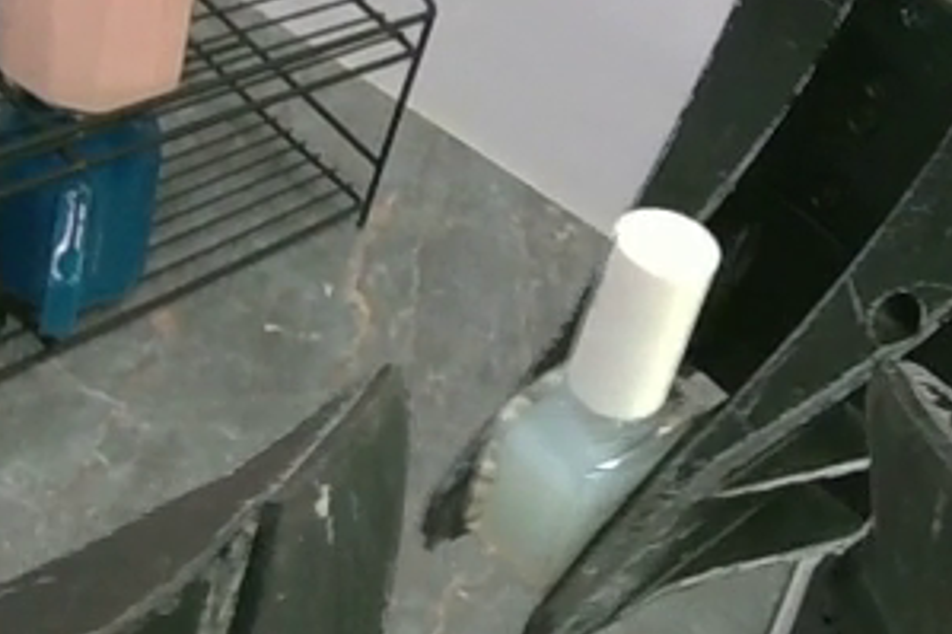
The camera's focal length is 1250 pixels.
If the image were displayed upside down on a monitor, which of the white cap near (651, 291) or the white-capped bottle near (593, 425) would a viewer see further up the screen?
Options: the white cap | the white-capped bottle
the white-capped bottle
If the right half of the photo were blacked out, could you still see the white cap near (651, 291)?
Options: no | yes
no
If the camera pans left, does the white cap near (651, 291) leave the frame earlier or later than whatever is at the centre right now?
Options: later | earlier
earlier
